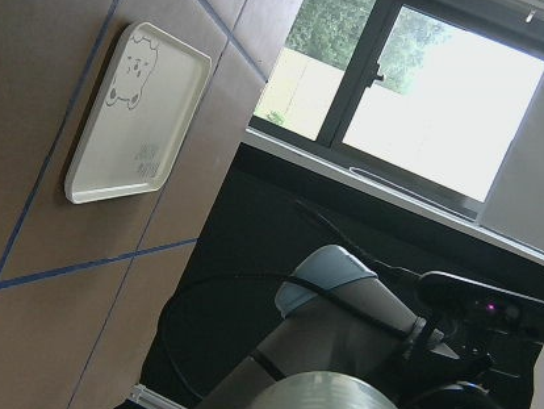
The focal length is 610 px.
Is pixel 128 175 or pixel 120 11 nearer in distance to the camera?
pixel 120 11

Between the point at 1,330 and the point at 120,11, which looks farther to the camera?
the point at 1,330

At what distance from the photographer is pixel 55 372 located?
3.019 ft

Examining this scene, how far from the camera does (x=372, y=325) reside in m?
0.50

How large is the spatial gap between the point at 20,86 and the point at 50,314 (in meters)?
0.38

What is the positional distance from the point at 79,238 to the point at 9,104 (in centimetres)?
29.3

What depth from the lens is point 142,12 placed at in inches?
26.85

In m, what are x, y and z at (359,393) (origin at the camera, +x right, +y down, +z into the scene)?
(0.023, 0.050, 0.163)

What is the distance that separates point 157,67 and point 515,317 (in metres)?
0.54

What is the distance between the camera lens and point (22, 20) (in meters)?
0.49

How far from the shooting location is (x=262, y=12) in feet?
3.68

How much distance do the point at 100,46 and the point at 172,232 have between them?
61.2 centimetres

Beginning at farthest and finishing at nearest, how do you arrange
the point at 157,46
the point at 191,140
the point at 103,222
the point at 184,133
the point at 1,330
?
1. the point at 191,140
2. the point at 184,133
3. the point at 103,222
4. the point at 157,46
5. the point at 1,330

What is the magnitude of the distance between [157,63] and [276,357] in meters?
0.43

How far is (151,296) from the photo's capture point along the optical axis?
1264 mm

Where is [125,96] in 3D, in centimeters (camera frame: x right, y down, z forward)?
(-17.5, -12.9, 73.0)

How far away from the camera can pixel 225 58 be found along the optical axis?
1041mm

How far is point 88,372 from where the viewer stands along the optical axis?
1.08 metres

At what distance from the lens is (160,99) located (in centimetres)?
84.2

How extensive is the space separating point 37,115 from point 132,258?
1.606 feet

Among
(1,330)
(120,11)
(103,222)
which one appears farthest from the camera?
(103,222)

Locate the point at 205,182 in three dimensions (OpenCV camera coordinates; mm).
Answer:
(-137, -46, 1266)
